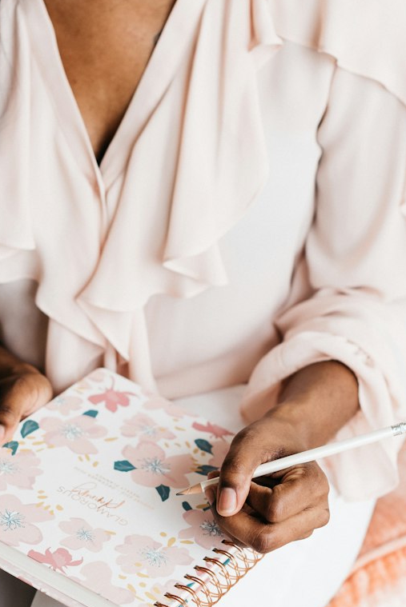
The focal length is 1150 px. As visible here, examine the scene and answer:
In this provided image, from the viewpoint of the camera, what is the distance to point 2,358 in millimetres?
1263

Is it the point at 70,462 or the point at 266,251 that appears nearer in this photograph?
the point at 70,462

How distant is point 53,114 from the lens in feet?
4.00

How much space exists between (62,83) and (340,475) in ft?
1.64

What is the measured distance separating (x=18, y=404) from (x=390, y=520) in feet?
1.46

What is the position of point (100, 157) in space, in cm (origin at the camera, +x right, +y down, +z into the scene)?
(-11, -16, 124)

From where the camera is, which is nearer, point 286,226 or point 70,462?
point 70,462

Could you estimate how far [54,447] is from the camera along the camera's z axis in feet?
3.52

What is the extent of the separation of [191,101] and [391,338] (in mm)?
323

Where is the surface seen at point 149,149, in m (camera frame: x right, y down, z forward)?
(-0.06, -0.16, 1.19)

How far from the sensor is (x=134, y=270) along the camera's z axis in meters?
1.22

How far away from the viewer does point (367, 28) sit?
3.86 feet

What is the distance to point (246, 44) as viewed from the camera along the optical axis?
1183mm

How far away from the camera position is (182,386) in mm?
1315

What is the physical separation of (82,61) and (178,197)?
0.19 m

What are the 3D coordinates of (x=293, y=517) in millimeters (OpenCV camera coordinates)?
(77, 182, 979)

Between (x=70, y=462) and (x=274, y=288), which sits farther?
(x=274, y=288)

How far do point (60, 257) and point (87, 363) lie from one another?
123mm

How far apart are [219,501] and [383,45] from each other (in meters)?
0.52

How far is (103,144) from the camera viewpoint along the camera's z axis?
1.23 meters

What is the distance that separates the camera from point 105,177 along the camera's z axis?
47.6 inches
